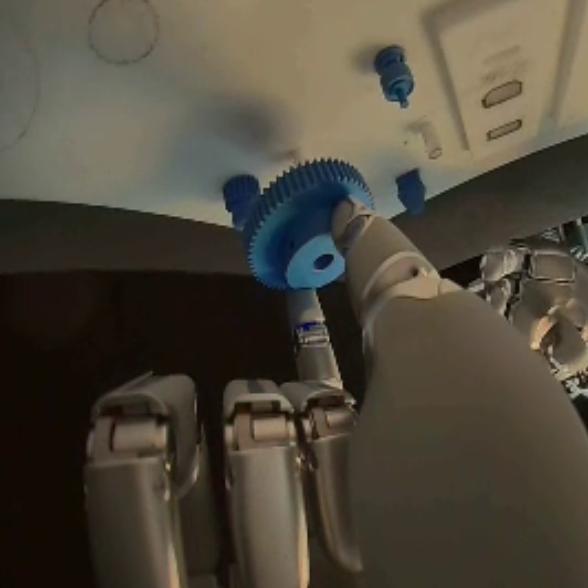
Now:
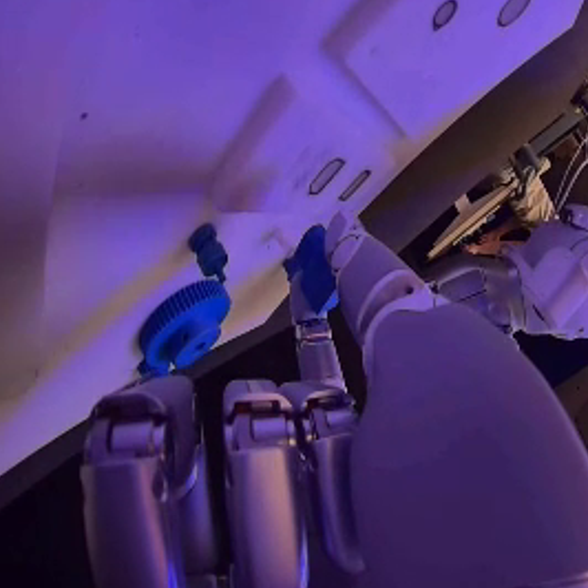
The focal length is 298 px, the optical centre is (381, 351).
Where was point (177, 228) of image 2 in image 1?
[390, 20]
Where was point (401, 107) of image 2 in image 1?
[578, 77]
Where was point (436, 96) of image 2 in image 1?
out of view
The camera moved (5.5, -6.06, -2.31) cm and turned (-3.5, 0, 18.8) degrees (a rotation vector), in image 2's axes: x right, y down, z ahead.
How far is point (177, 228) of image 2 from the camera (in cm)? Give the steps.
In image 1: (390, 20)
Lens distortion: too large to triangulate
Depth by eye ≈ 10.3 cm
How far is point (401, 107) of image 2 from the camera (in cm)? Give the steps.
In image 1: (578, 77)
Lens distortion: too large to triangulate
Depth by eye ≈ 13.5 cm
